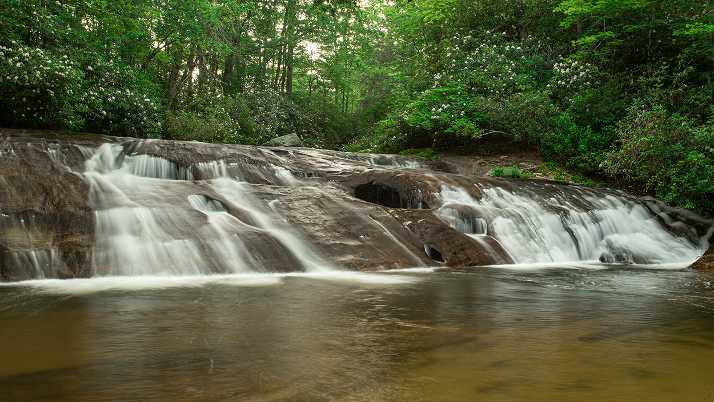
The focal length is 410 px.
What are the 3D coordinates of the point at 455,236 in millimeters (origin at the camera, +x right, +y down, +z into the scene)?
(1573, 565, 6551)

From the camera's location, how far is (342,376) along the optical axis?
6.04 feet

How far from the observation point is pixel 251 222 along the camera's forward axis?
6152 millimetres

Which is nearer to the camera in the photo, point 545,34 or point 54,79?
point 54,79

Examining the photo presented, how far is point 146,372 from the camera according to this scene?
1.87 m

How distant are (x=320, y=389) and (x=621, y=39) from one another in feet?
54.6

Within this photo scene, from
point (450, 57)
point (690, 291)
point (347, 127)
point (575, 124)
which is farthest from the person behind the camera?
point (347, 127)

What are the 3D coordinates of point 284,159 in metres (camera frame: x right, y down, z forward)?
(-1.58, -0.91, 9.00)

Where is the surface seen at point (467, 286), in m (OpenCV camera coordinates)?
(1.20, 0.92, 4.46)

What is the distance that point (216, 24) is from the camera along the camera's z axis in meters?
14.4

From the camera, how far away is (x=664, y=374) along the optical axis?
1866mm

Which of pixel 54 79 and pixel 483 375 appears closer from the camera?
pixel 483 375

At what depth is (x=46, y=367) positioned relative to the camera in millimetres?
1898

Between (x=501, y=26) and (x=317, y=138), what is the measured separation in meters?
10.2

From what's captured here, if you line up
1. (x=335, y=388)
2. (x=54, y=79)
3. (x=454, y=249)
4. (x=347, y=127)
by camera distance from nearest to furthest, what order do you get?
(x=335, y=388) < (x=454, y=249) < (x=54, y=79) < (x=347, y=127)

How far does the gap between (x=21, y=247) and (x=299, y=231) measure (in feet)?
10.7

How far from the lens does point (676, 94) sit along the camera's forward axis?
1118cm

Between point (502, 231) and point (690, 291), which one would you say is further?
point (502, 231)

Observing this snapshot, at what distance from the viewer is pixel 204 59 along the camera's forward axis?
15359 mm

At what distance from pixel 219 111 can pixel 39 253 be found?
40.0 ft

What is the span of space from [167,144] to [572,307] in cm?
768

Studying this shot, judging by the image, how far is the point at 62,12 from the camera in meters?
11.2

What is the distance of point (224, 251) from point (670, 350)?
15.0 ft
